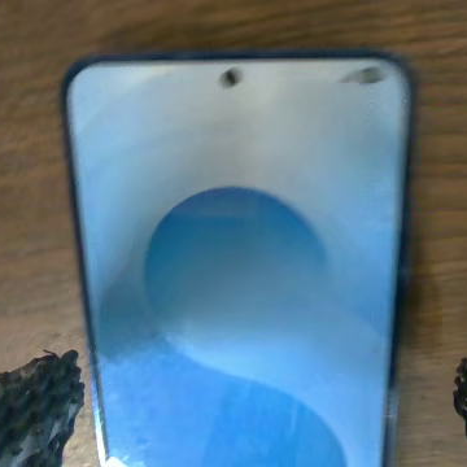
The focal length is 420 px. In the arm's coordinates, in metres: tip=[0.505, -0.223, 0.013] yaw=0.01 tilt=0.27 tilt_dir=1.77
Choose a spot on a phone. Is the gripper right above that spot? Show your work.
Phone: pixel (240, 148)
Spot straight below the gripper: (274, 370)
Gap right in the picture ≈ -0.007 m
Gap up in the picture ≈ 0.052 m
Picture right, in the arm's axes = (cos(yaw), sin(yaw)) = (cos(0.01), sin(0.01)) = (1.000, 0.010)
Picture up, in the arm's axes = (-sin(yaw), cos(yaw)) = (-0.010, 1.000)
Move = gap right × picture right + gap up × picture up = -0.007 × (1.000, 0.010) + 0.052 × (-0.010, 1.000) = (-0.008, 0.052) m
Target = tip + move = (0.505, -0.223) + (-0.008, 0.052) = (0.497, -0.171) m
Distance to move = √((-0.008)² + 0.052²) = 0.053 m
Lined up (within 0.02 m)? 0.053 ≥ 0.02, so no
